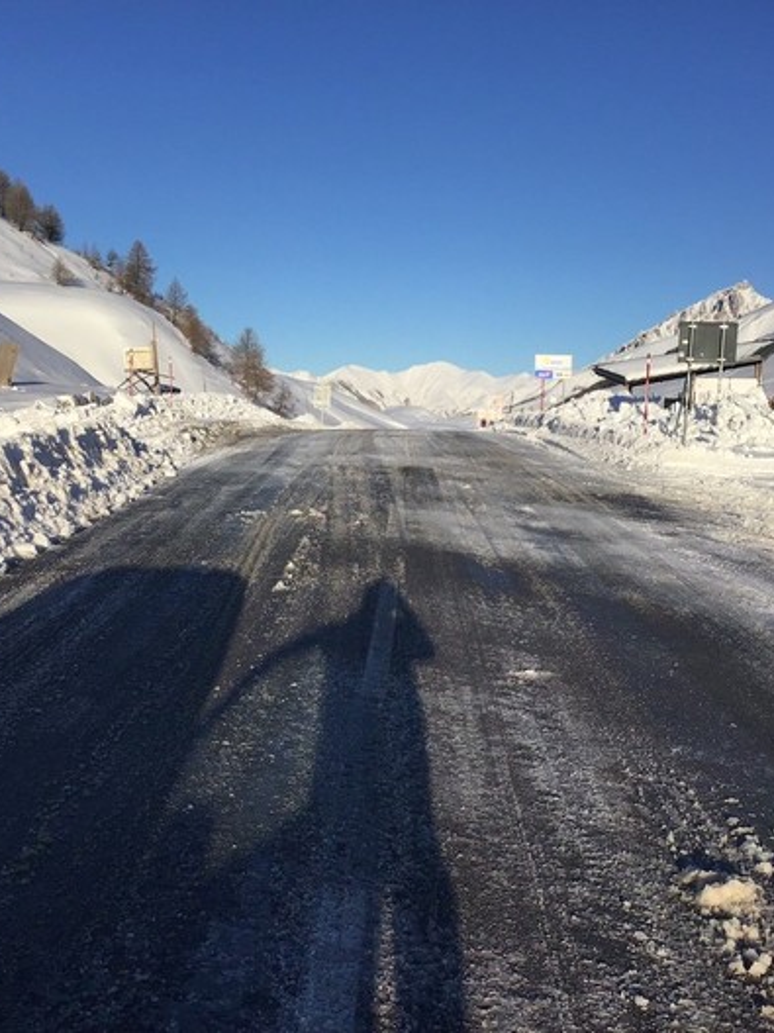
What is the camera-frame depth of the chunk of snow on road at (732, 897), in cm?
286.1
